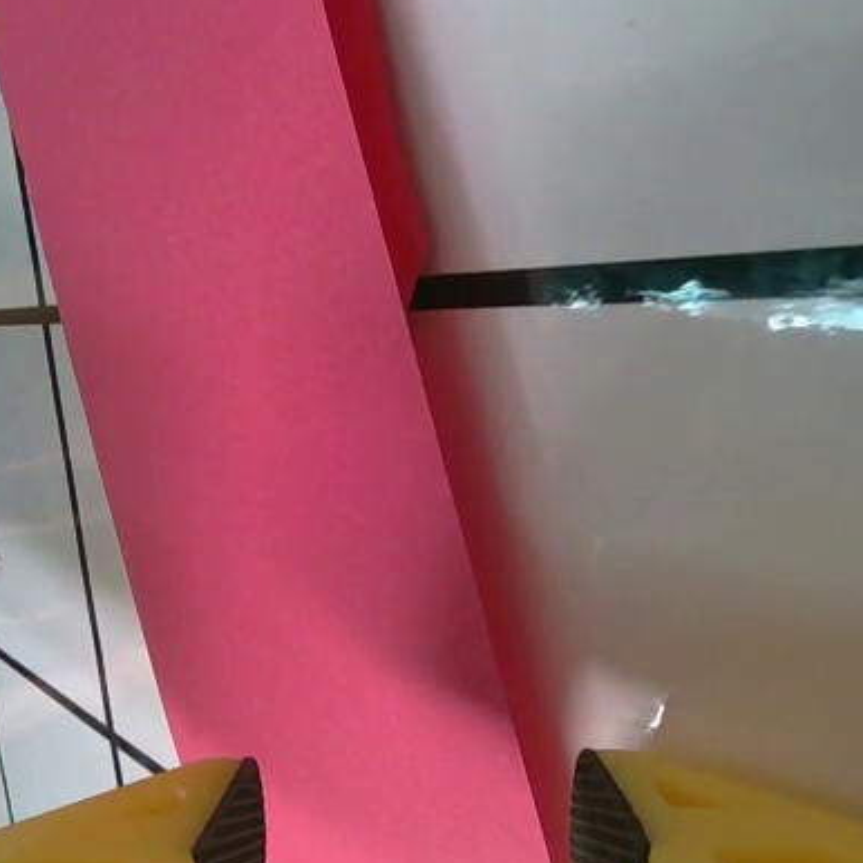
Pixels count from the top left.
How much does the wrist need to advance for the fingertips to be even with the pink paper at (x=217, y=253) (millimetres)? 55
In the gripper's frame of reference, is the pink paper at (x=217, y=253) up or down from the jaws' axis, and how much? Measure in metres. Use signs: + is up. 0.045
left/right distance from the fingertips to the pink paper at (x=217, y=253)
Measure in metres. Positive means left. 0.027
